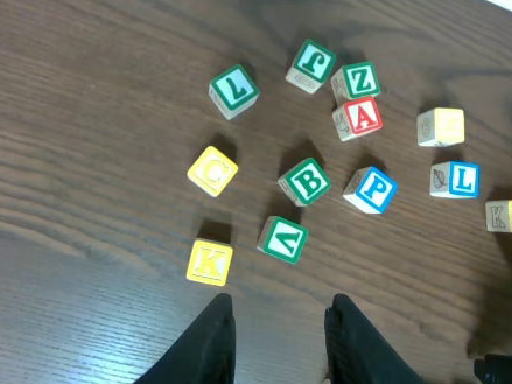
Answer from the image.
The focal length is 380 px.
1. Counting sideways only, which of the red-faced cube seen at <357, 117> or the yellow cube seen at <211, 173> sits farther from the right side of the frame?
The yellow cube
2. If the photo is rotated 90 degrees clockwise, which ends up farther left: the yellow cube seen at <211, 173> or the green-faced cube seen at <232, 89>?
The yellow cube
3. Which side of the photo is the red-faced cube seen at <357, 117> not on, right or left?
Left
